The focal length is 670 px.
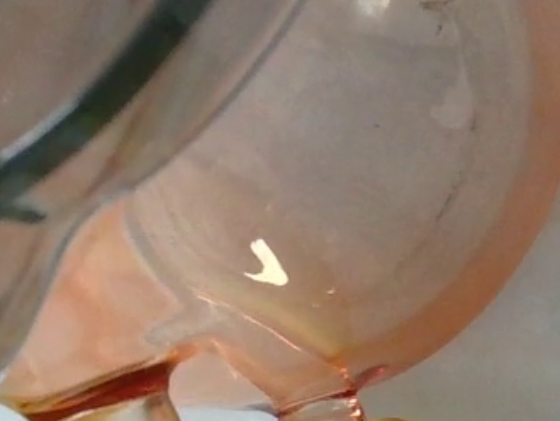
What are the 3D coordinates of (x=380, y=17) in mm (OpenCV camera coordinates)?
(18, -35, 123)

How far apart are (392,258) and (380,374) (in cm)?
2.0

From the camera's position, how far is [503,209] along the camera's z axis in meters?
0.11

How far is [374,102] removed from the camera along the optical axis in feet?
0.40

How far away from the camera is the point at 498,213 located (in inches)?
4.35

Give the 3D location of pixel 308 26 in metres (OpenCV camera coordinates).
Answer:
(0.005, -0.036, 0.129)

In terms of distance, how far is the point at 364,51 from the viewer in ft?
0.41

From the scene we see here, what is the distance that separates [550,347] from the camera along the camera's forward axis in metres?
0.11

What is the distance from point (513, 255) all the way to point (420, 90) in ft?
0.11

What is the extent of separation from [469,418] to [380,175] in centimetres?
4.3

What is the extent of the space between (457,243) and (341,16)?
48mm

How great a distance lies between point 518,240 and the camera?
10.9cm

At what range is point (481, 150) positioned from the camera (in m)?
0.11

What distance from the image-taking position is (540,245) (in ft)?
0.35
